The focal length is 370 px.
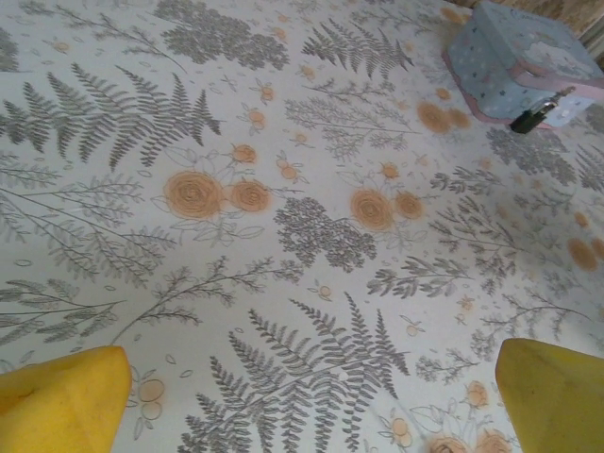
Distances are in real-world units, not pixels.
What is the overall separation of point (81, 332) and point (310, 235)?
0.159 metres

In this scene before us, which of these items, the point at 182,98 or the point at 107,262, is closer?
the point at 107,262

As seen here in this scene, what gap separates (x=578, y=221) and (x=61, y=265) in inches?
20.09

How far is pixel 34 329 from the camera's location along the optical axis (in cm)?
19.2

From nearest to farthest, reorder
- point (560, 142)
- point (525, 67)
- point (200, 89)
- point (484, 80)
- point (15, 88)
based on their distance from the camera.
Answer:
point (15, 88) → point (200, 89) → point (525, 67) → point (484, 80) → point (560, 142)

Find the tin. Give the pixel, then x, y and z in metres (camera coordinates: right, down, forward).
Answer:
(514,57), at (0.229, -0.186, 0.398)

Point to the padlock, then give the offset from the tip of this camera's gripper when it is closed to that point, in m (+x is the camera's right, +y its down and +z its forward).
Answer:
(531, 118), offset (0.281, -0.170, 0.361)

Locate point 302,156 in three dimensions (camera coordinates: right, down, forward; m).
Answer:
(-0.002, -0.061, 0.318)

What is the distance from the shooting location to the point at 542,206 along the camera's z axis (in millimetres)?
414

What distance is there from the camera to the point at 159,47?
31.8cm

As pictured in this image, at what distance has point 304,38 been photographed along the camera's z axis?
401mm

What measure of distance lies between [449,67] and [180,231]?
42.1 centimetres

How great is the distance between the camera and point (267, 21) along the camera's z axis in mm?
391

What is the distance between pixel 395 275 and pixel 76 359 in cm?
24.4

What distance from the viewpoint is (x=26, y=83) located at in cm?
25.6

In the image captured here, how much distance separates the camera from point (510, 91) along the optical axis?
0.413 metres

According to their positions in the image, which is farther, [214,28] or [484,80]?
[484,80]

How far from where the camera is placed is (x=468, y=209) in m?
0.364

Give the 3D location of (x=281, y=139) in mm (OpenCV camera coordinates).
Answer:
(-20, -76, 318)
